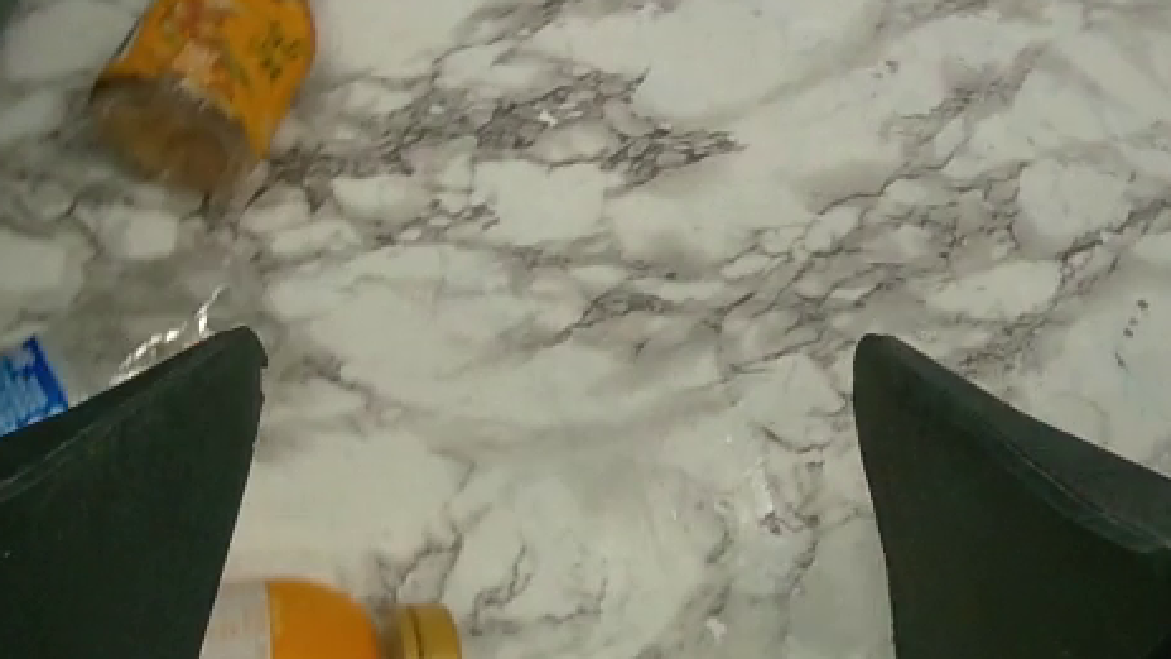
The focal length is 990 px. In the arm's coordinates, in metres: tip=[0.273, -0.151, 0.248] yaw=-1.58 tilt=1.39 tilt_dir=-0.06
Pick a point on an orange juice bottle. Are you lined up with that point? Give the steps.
Orange juice bottle: at (193, 99)
Spot straight below the gripper: (429, 598)
Gap right in the picture ≈ -0.100 m
Gap up in the picture ≈ 0.152 m
Picture right, in the arm's axes = (cos(yaw), sin(yaw)) = (cos(-1.58), sin(-1.58)) = (-0.009, -1.000)
Picture up, in the arm's axes = (-sin(yaw), cos(yaw)) = (1.000, -0.009)
Move = gap right * picture right + gap up * picture up = -0.100 * (-0.009, -1.000) + 0.152 * (1.000, -0.009) = (0.153, 0.099) m
Target = tip + move = (0.273, -0.151) + (0.153, 0.099) = (0.426, -0.052) m
Distance to move = sqrt(0.153^2 + 0.099^2) = 0.182 m
Lined up (within 0.02 m)? 0.182 >= 0.02, so no
